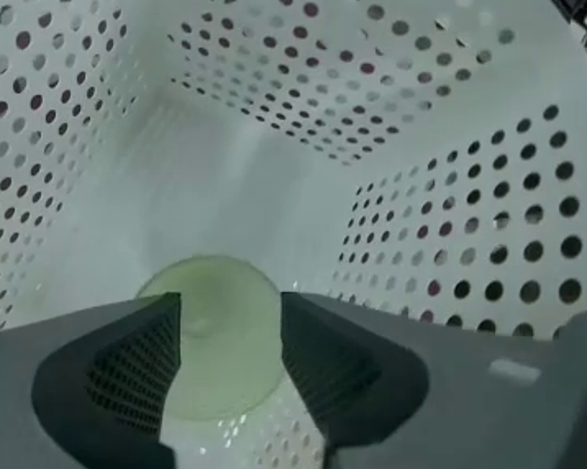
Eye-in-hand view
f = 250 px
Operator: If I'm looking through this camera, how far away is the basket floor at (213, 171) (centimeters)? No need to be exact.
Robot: About 23 centimeters.
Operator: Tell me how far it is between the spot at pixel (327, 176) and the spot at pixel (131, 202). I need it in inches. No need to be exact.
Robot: Looks like 8 inches.
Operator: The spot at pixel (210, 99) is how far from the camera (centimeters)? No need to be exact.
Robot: That's 20 centimeters.
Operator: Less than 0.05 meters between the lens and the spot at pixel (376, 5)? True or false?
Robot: False.
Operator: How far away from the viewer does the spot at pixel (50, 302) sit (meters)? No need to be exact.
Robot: It's 0.17 meters away.
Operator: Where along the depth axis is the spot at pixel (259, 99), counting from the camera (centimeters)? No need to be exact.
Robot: 19 centimeters from the camera.
